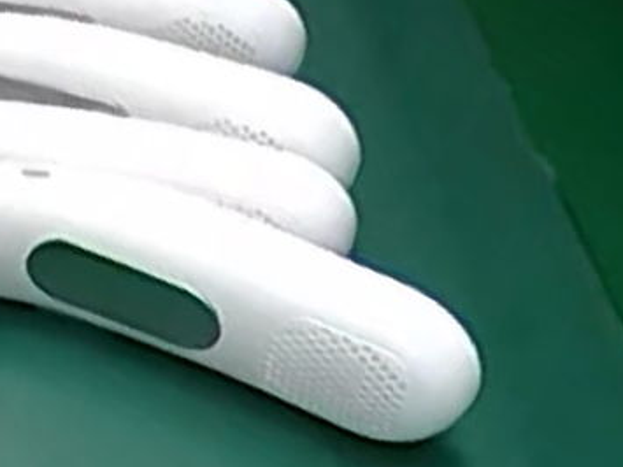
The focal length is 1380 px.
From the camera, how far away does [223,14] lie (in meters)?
0.467

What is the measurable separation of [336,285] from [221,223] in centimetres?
3.6

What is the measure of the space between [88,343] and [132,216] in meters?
0.044

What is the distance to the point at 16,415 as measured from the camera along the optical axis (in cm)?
37.9

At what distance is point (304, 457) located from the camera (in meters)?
0.390

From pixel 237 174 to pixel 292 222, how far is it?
0.072ft

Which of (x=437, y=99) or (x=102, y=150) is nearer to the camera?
(x=102, y=150)

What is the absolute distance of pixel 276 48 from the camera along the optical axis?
0.463 metres

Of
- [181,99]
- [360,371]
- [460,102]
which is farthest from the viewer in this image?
[460,102]

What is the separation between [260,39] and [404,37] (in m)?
0.165

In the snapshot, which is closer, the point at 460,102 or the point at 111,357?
the point at 111,357

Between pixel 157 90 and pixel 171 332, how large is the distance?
0.265 ft

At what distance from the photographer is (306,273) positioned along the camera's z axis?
378 mm

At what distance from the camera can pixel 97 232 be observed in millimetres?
384

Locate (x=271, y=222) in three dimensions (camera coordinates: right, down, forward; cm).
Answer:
(-1.1, -0.3, 39.0)

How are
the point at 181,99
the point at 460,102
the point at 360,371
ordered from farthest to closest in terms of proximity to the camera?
the point at 460,102 → the point at 181,99 → the point at 360,371

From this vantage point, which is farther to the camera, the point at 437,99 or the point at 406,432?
the point at 437,99

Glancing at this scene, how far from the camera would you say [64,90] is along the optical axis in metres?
0.428

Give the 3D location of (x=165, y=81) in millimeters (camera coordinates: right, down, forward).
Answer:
(-45, -47, 428)

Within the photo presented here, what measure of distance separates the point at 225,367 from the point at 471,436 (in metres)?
0.072

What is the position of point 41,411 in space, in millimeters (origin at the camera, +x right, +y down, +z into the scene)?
(-75, 50, 381)

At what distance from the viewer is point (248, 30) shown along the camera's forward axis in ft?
1.530

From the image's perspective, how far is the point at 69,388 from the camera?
15.32 inches
